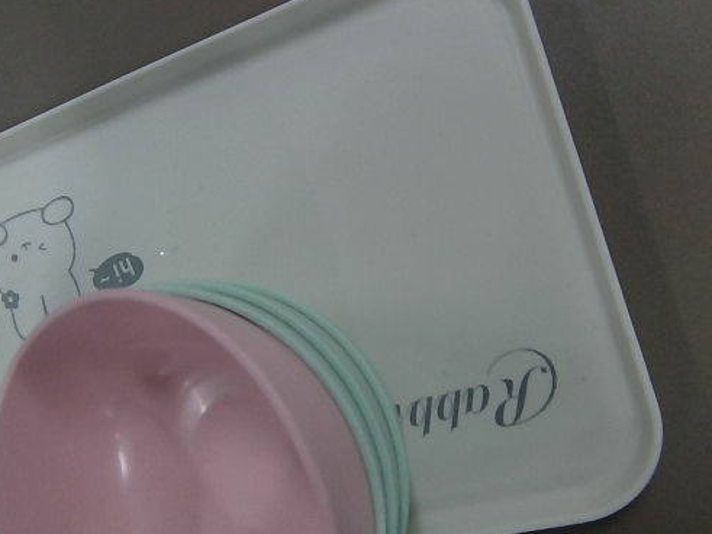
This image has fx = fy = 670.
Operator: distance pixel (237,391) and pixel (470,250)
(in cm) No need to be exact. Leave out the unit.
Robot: 11
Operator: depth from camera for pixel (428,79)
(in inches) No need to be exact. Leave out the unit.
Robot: 10
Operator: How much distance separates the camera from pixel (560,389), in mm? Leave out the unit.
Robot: 252
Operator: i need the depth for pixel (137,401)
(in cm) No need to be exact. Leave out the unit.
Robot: 25
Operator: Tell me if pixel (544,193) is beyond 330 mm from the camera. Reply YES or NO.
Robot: NO
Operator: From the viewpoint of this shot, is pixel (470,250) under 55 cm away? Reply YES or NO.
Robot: YES
